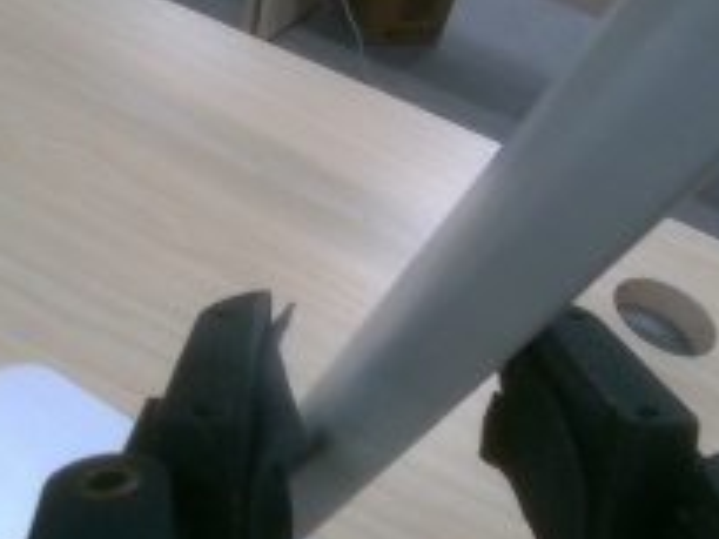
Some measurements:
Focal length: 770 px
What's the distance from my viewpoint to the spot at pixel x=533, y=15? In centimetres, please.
222.6 cm
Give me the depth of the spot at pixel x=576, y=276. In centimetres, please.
6.5 cm
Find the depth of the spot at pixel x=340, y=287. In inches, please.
12.8 in
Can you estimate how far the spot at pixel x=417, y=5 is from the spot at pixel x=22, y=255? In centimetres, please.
169.2 cm
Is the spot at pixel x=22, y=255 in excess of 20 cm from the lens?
Yes
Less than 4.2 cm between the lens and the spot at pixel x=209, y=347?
No
